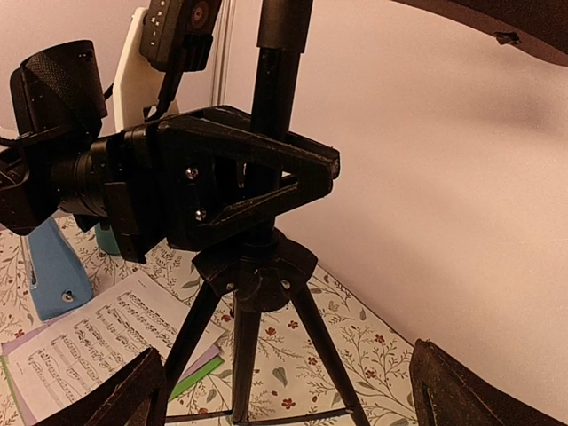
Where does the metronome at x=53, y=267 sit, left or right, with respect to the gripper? left
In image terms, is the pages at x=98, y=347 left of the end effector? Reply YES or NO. YES.
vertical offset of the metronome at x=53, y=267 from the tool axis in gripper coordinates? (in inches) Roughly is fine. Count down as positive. 6
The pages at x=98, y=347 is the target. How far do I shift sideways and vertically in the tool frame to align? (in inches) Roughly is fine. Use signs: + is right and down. (-11, 9)
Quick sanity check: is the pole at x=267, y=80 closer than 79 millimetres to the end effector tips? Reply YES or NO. NO.
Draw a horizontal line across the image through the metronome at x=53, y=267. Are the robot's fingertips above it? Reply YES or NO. NO.
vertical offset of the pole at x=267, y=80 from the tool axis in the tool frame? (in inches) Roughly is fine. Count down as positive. -3
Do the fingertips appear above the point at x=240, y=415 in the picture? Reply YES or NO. YES.
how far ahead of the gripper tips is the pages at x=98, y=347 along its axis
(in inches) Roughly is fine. 7
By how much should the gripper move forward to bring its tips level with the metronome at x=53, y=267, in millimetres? 224
